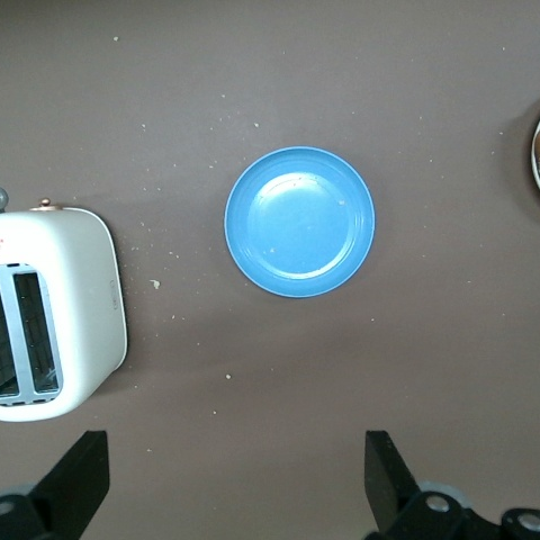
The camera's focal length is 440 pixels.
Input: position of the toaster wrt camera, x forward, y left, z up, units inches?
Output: (18.1, 9.8, -0.1)
